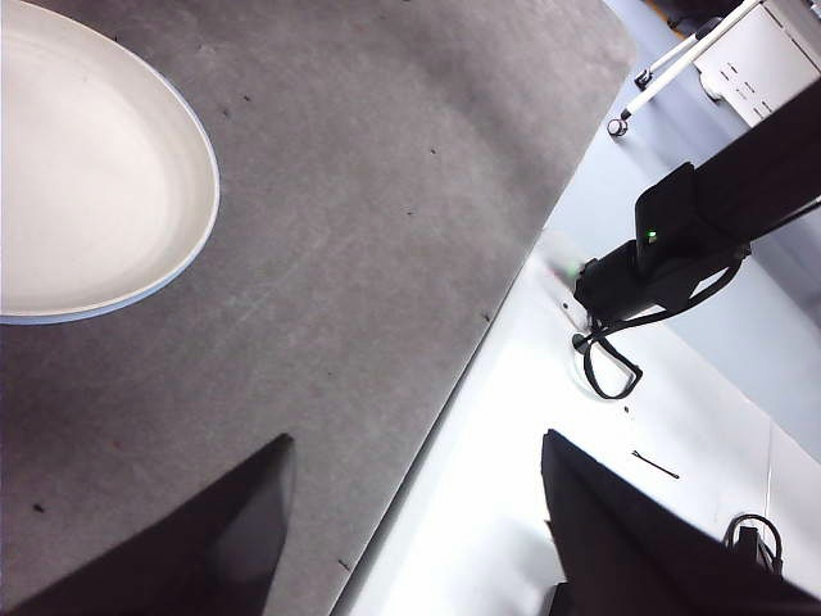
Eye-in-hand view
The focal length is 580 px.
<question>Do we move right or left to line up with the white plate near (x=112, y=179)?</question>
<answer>Left</answer>
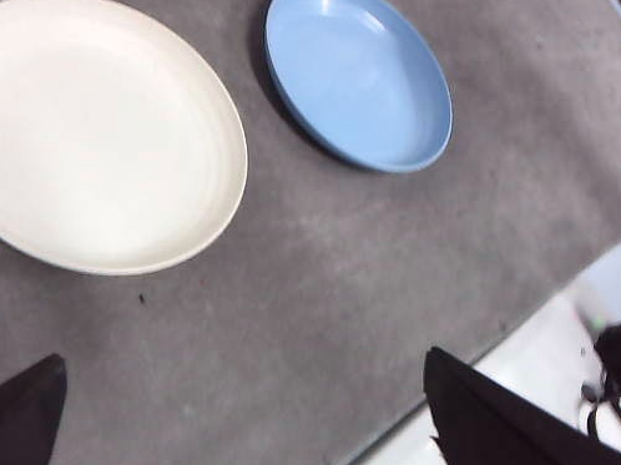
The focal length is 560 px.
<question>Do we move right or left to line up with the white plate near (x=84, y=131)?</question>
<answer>Left</answer>
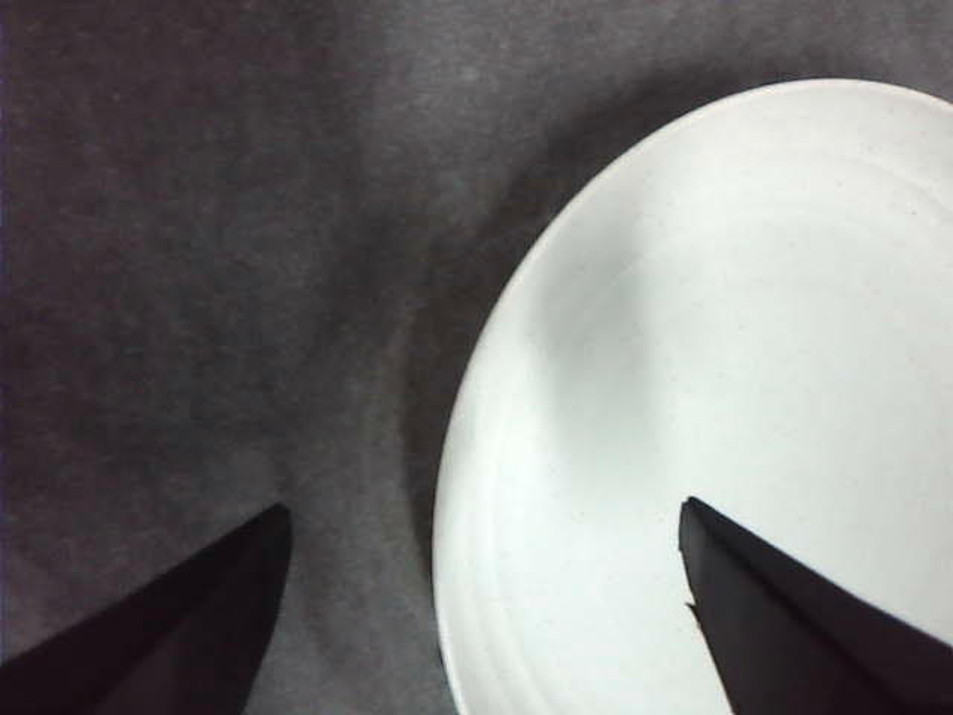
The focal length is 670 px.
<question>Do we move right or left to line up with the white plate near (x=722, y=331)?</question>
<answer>Right</answer>
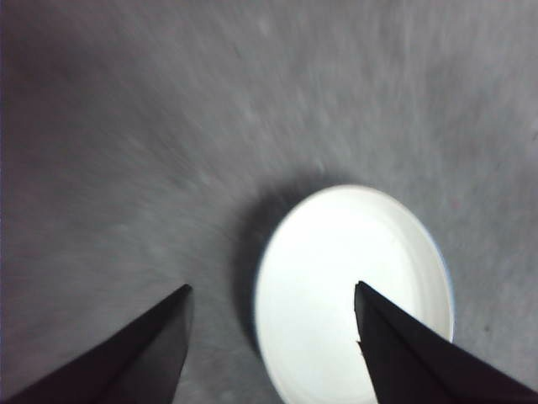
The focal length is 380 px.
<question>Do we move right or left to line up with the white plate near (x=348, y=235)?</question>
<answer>Right</answer>
